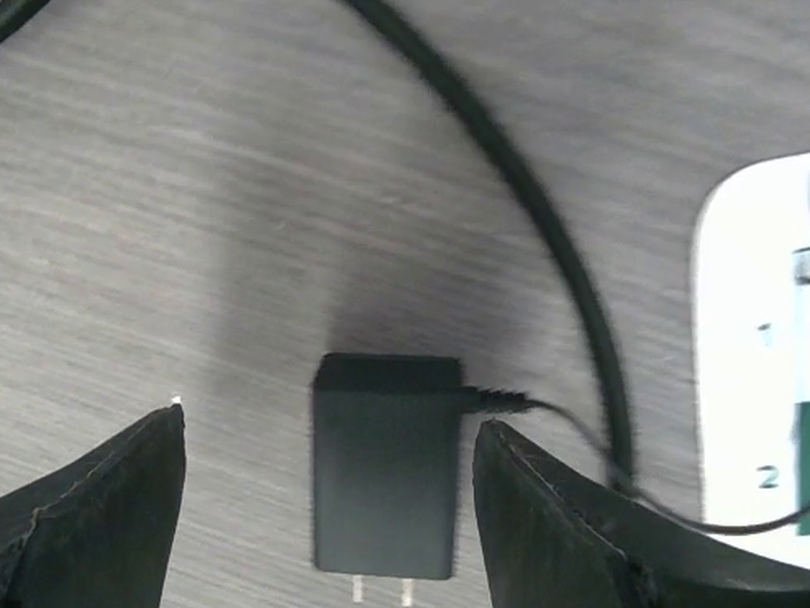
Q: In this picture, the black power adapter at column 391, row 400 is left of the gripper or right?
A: right
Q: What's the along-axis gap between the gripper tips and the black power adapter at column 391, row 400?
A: about 0.4 inches
